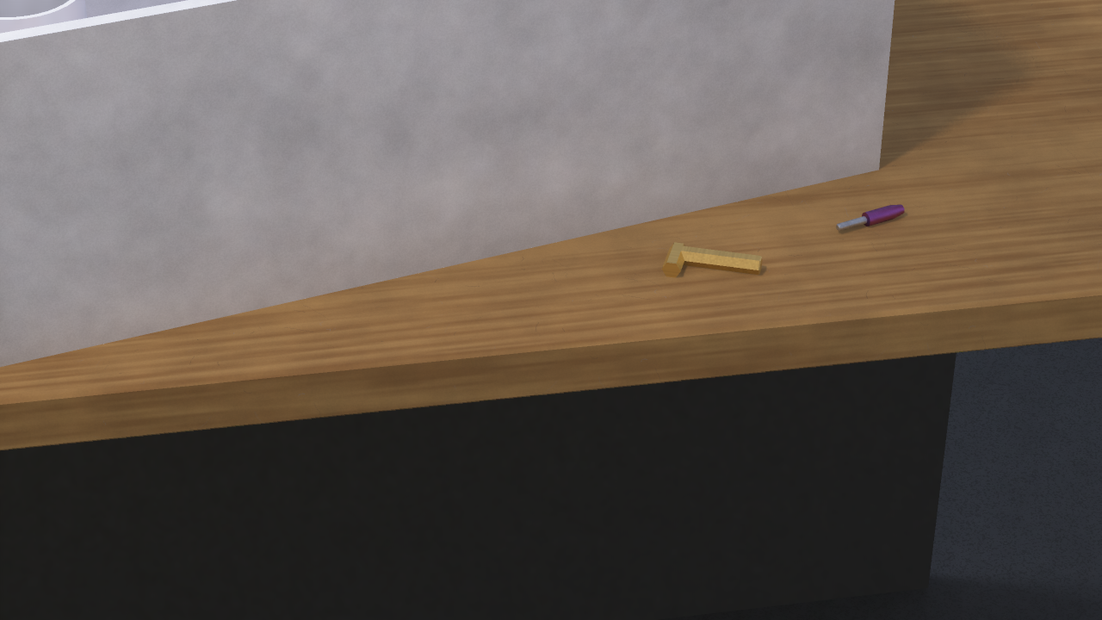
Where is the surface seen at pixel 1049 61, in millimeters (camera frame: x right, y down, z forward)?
(298, -149, 1397)

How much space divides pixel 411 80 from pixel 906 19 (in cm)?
42.7

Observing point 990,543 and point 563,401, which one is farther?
point 990,543

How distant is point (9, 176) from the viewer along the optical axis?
107.5 cm

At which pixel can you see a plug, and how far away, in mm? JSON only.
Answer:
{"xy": [873, 217], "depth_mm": 1233}

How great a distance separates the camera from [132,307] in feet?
3.735

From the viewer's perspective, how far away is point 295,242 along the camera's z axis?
115.7cm

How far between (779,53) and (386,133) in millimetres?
218

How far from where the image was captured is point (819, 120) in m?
1.252

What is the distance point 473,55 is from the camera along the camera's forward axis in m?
1.143

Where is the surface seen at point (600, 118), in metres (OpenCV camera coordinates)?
(0.025, -0.098, 1.194)

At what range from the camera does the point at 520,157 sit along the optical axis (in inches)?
46.68

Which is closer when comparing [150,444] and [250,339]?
[250,339]

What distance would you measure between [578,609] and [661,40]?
1049 millimetres

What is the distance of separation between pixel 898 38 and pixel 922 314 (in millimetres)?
302

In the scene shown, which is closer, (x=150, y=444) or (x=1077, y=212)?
(x=1077, y=212)

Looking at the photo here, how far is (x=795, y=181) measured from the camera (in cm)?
126.8

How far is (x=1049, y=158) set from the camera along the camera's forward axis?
4.263ft
